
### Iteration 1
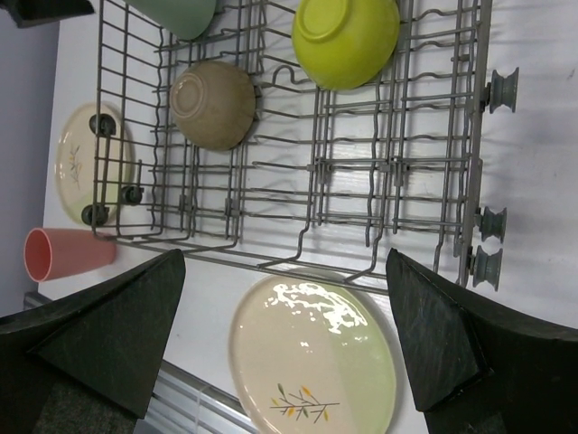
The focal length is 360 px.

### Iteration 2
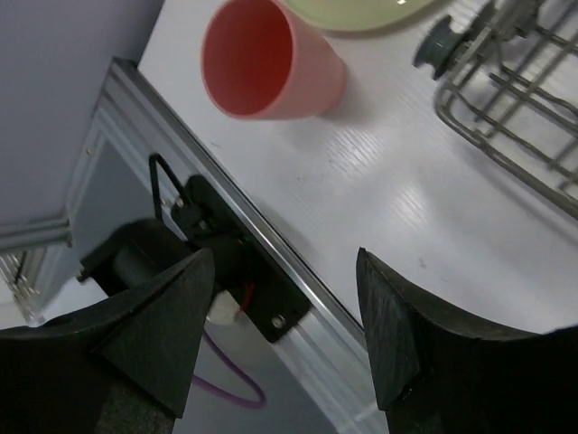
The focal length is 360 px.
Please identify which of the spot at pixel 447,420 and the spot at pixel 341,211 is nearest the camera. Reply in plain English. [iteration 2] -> The spot at pixel 447,420, I think.
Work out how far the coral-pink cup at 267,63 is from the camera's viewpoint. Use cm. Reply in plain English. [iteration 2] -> The camera is 27.4 cm from the coral-pink cup at 267,63.
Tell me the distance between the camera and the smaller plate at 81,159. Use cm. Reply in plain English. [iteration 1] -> Roughly 61.8 cm from the viewpoint.
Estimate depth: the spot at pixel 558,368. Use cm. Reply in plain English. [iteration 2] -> The depth is 3.8 cm.
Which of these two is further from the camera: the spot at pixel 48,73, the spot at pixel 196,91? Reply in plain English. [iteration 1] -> I'd go with the spot at pixel 48,73.
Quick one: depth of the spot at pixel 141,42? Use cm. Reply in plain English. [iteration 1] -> Approximately 54.6 cm.
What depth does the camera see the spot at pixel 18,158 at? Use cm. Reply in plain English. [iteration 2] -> Depth: 45.9 cm.
